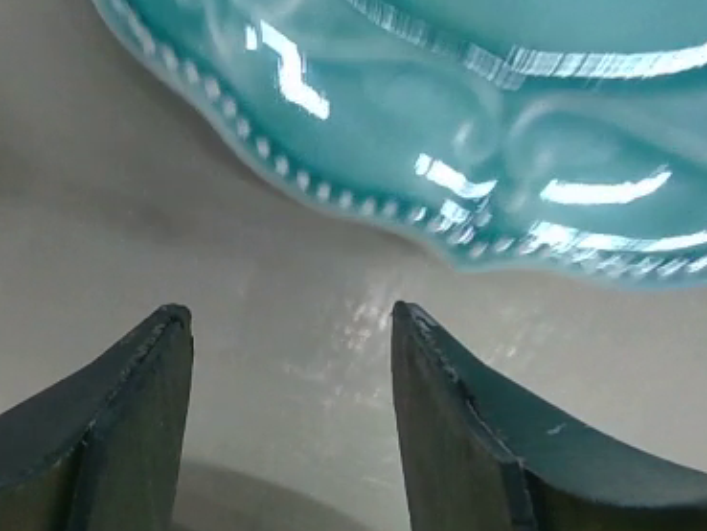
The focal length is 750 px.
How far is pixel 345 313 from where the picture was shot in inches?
6.60

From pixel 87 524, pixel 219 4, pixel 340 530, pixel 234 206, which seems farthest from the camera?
pixel 340 530

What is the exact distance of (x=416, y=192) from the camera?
0.484 feet

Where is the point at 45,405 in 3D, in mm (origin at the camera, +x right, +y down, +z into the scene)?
(-39, 18, 92)

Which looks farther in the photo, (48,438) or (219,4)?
(219,4)

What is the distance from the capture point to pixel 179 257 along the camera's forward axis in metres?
0.163

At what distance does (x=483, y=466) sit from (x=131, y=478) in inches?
1.83

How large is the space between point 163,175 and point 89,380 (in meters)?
0.064

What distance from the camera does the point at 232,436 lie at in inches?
7.17

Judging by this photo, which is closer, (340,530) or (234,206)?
(234,206)

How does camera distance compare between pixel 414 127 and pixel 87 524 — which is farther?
pixel 414 127

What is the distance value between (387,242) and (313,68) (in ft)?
0.135

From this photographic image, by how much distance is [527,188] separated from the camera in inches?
5.78

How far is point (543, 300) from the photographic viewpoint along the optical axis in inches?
6.48

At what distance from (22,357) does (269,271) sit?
66 millimetres

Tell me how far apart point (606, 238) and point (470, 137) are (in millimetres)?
34

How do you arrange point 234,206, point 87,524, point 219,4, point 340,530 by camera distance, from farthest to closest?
point 340,530 > point 234,206 > point 219,4 > point 87,524

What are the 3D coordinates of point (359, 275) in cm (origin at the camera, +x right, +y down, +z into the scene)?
(0.1, 0.2, 16.4)

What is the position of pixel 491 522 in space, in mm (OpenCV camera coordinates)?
(14, 26, 78)

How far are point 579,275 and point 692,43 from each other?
5.0cm

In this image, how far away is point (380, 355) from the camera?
0.171 m

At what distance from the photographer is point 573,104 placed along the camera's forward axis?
141mm

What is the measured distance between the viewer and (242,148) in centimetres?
14.8
